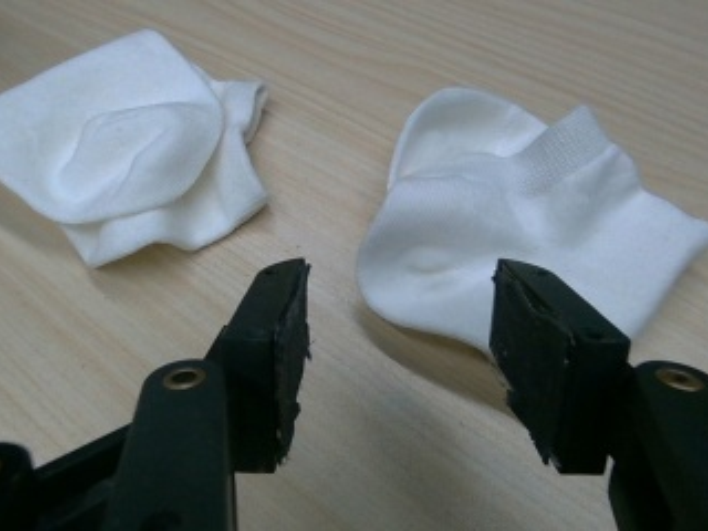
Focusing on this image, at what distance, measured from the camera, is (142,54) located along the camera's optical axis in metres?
0.19

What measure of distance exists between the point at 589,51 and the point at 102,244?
22.0cm

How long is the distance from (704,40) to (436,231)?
0.643 ft

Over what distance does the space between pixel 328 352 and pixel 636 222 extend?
3.98 inches

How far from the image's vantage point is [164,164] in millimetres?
151

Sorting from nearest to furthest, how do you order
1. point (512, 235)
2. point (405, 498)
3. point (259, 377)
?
point (259, 377)
point (405, 498)
point (512, 235)

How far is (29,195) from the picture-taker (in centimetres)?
15.3

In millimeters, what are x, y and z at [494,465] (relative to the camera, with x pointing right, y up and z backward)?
(36, -51, -122)

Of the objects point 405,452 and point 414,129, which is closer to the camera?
point 405,452

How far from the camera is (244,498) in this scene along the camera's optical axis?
11.8cm

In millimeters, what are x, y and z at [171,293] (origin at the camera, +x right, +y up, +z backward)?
(-56, -9, -149)

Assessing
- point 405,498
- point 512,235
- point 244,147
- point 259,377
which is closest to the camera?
point 259,377

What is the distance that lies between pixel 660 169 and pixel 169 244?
181 millimetres

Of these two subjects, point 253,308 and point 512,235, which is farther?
point 512,235

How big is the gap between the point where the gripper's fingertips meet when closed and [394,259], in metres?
0.03

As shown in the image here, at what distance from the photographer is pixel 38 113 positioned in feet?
0.56

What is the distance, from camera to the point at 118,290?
0.15 meters

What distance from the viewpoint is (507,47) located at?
0.22 meters

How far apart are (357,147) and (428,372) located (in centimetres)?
9.1

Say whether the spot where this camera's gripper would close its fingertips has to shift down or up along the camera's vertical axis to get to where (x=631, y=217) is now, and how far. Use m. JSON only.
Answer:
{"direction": "up", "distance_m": 0.021}

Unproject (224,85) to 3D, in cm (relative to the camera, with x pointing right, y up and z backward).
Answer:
(-5.1, 7.1, -19.0)

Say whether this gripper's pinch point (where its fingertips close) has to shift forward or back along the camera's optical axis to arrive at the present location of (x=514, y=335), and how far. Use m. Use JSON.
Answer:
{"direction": "back", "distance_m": 0.031}

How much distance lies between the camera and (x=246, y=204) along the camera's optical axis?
160mm

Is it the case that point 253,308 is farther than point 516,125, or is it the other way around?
point 516,125

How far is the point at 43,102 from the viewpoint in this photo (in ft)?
0.56

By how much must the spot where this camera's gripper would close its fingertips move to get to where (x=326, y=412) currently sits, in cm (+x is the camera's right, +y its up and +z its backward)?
(-1.7, -3.3, -1.7)

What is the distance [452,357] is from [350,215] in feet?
0.20
